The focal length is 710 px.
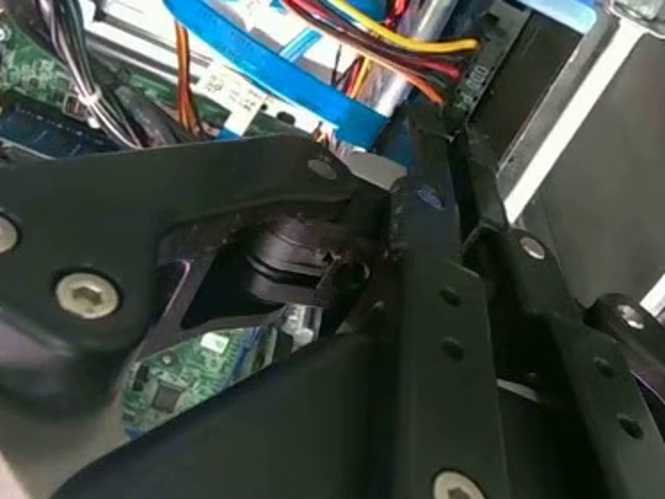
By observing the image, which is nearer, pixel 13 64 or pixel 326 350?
pixel 326 350

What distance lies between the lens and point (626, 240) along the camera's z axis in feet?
0.727

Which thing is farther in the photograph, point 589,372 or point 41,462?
point 589,372

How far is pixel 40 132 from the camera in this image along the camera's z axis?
0.309 metres

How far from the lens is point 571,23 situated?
0.138 m

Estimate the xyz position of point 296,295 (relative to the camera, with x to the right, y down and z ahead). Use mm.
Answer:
(-5, 7, 112)

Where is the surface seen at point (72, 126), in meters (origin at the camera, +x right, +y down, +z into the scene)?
(-0.115, -0.055, 0.318)

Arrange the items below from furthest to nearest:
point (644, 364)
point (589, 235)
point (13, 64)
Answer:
point (13, 64), point (589, 235), point (644, 364)

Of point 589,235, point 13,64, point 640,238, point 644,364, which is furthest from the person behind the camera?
point 13,64

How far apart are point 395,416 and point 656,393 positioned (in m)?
0.057

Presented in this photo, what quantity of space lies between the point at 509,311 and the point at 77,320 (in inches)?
2.65

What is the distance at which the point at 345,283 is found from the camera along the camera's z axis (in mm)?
114

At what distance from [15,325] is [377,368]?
0.124 feet

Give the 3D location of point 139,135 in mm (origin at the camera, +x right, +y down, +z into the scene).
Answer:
(-70, -42, 262)

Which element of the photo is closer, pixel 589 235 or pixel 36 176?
pixel 36 176

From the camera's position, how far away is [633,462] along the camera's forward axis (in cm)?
7.6

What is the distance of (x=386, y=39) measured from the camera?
0.508 feet

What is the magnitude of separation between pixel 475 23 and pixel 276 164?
0.069 meters

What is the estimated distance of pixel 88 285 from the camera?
2.85 inches

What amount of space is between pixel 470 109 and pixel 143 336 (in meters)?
0.108

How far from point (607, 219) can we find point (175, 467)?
0.691 feet

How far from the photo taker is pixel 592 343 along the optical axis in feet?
0.316

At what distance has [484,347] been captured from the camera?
84mm
